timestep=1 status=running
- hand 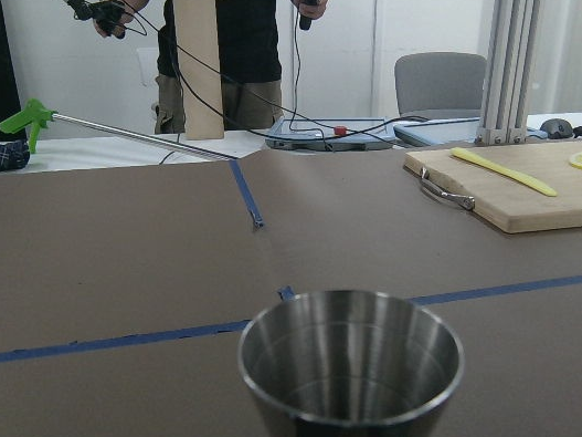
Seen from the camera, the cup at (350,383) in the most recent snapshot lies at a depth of 212 mm.
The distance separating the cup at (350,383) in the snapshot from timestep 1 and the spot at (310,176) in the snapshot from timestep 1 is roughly 428 mm.
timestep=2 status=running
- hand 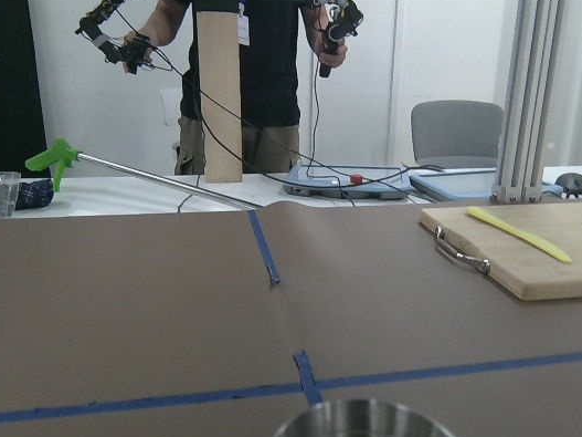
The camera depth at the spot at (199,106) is 1301 mm.
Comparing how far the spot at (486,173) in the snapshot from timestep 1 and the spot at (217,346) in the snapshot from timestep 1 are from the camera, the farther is the spot at (486,173) in the snapshot from timestep 1.
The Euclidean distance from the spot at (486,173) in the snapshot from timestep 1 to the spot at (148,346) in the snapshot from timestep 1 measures 416 mm.
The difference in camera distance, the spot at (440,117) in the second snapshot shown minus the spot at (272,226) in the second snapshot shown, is 1624 mm.
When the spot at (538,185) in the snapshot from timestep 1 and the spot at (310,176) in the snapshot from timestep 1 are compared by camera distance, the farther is the spot at (310,176) in the snapshot from timestep 1.
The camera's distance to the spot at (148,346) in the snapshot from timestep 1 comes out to 309 mm.
